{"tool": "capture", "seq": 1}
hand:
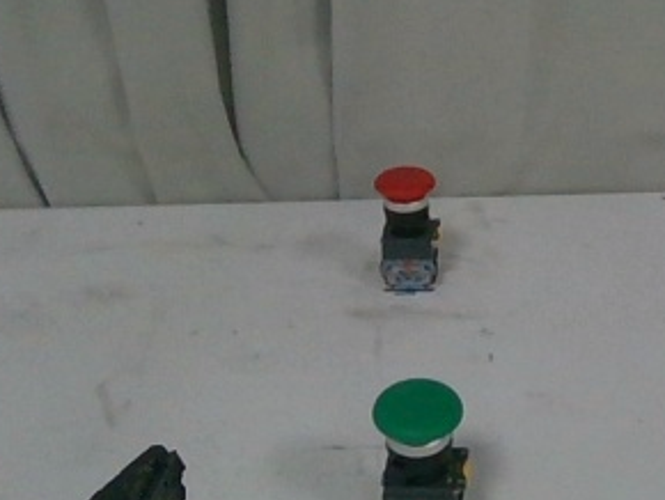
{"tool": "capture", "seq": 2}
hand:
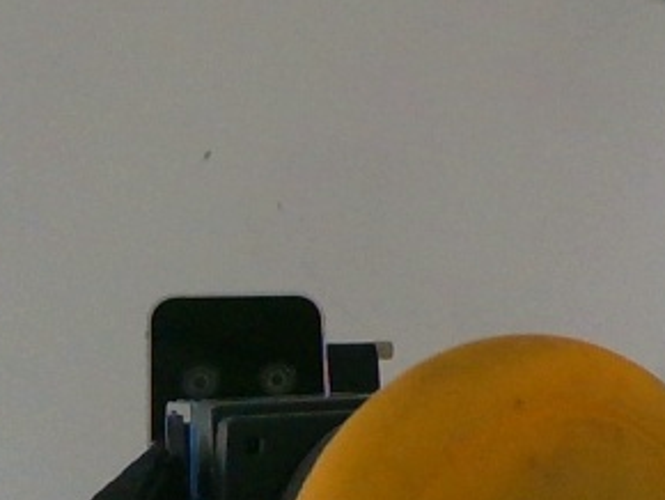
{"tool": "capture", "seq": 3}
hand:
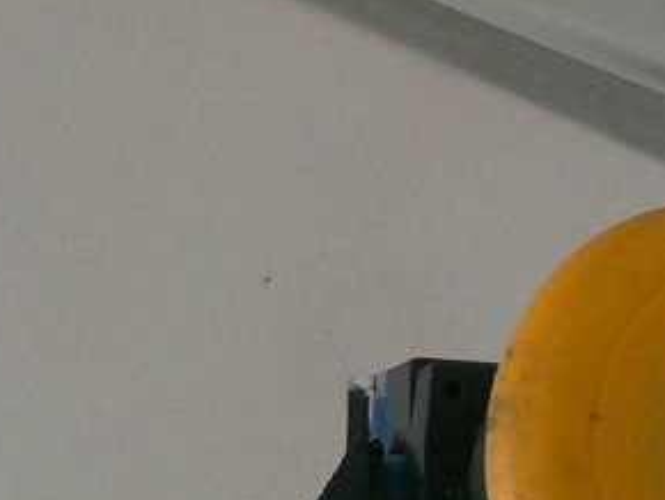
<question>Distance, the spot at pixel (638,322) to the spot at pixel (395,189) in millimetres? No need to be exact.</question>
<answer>719</answer>
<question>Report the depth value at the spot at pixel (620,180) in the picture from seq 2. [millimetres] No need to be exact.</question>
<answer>723</answer>
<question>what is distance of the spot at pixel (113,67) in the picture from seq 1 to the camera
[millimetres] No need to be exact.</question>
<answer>656</answer>
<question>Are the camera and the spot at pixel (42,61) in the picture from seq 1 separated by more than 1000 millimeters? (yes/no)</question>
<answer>no</answer>
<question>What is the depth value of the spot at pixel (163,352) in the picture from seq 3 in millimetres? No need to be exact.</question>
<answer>758</answer>
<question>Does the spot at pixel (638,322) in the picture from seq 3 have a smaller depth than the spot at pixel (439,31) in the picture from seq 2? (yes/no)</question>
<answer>yes</answer>
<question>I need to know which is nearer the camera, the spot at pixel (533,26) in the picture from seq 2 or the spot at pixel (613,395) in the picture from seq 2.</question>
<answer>spot at pixel (613,395) in the picture from seq 2</answer>
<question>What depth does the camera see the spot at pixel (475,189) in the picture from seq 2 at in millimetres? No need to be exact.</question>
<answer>719</answer>
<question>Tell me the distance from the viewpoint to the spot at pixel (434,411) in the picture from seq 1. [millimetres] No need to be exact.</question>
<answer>381</answer>
